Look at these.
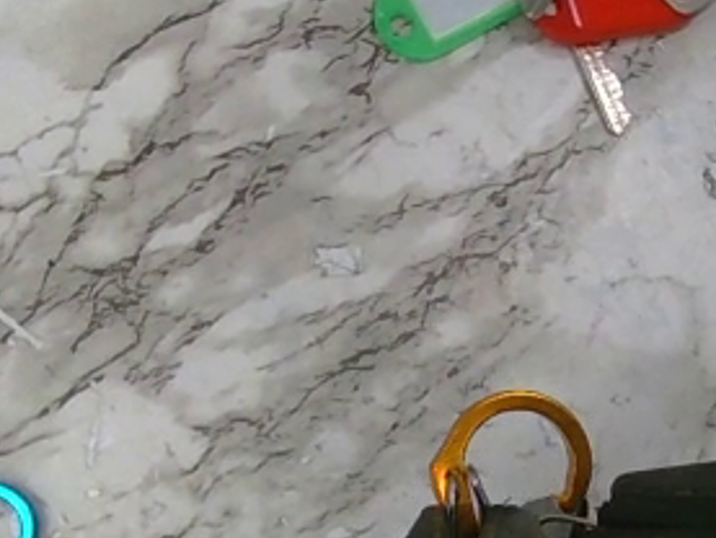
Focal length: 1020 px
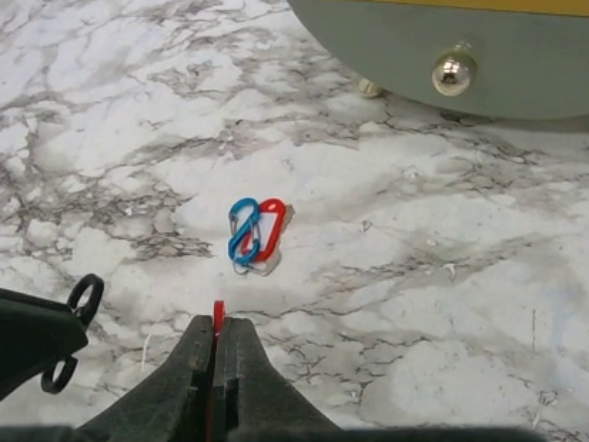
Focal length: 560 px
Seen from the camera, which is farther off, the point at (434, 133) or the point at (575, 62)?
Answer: the point at (434, 133)
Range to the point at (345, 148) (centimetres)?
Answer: 38.8 centimetres
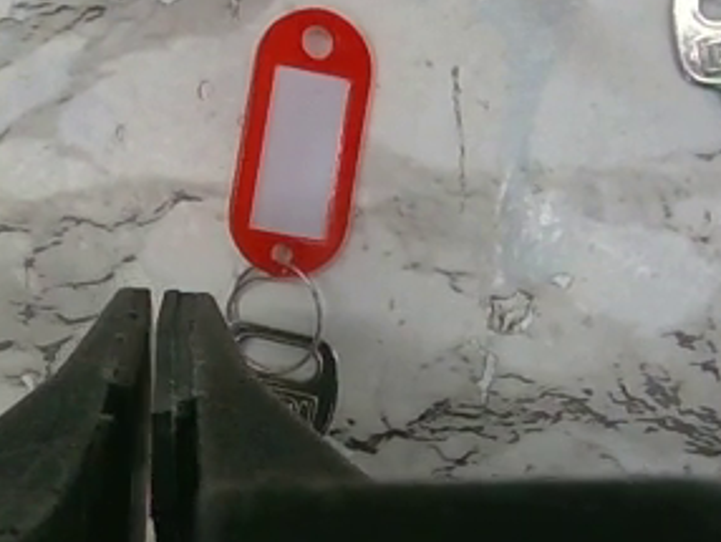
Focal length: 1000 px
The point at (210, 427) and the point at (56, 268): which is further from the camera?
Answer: the point at (56, 268)
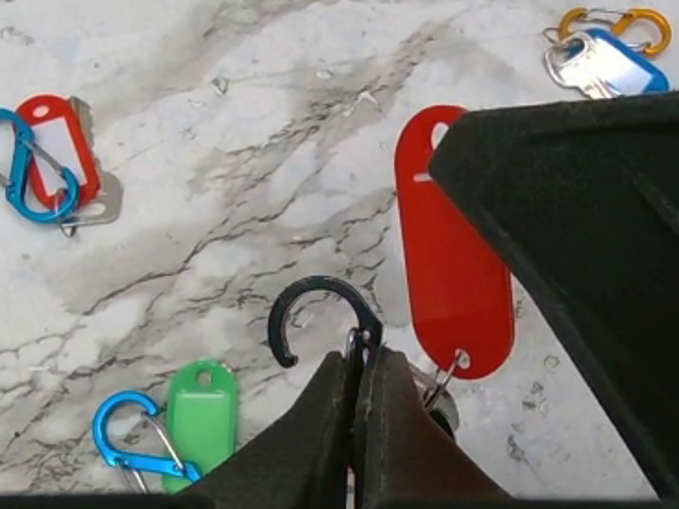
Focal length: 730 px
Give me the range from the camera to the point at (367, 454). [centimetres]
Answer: 9.0 centimetres
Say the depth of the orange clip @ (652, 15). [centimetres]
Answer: 32.0 centimetres
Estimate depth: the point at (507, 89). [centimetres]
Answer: 30.5 centimetres
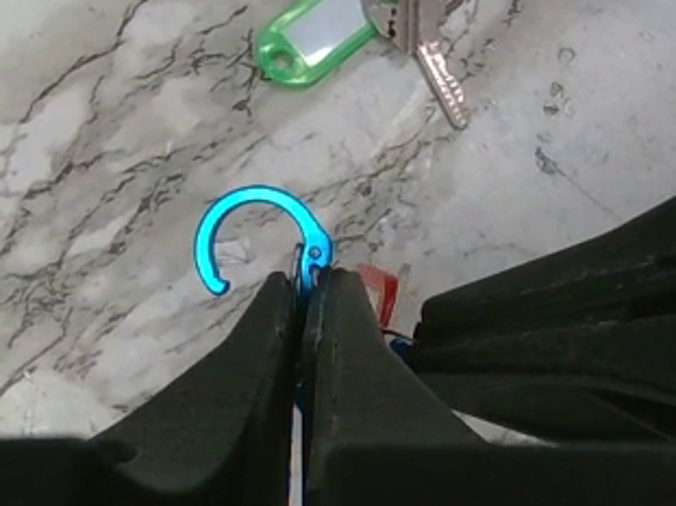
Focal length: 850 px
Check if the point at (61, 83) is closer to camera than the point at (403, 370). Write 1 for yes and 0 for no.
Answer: 0
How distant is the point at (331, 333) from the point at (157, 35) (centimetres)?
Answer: 16.7 centimetres
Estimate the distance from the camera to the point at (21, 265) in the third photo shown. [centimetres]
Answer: 18.9 centimetres
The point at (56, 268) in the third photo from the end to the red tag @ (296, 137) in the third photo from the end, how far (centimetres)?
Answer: 5.3 centimetres
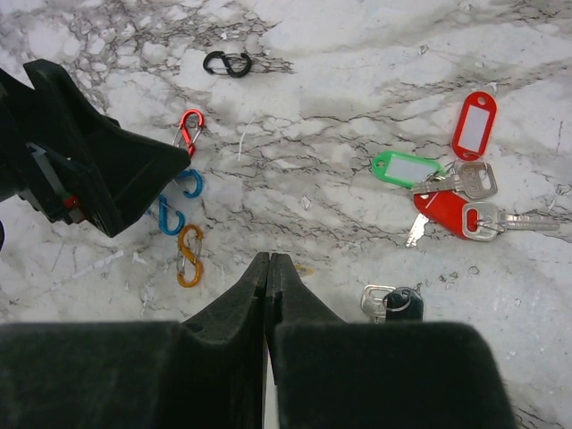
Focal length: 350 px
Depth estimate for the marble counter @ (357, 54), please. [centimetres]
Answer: 28.0 centimetres
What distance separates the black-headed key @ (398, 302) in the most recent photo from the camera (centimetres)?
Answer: 22.2 centimetres
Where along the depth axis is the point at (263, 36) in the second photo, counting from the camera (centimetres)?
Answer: 48.6 centimetres
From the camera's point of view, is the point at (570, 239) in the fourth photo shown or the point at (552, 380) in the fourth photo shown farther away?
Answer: the point at (552, 380) in the fourth photo shown
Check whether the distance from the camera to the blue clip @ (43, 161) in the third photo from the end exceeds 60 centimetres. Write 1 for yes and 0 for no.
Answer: 0
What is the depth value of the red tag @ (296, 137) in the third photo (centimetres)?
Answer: 18.4 centimetres
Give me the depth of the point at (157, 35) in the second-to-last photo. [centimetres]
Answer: 24.9 centimetres
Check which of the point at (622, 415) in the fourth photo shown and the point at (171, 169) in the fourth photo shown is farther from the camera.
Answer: the point at (171, 169) in the fourth photo shown
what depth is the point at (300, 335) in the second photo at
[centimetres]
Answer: 32.1 centimetres
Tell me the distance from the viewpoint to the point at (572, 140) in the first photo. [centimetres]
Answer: 26.1 centimetres
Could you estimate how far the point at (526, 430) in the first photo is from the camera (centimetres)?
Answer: 24.5 centimetres
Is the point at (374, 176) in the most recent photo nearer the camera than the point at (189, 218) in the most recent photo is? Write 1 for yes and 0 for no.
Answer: 1
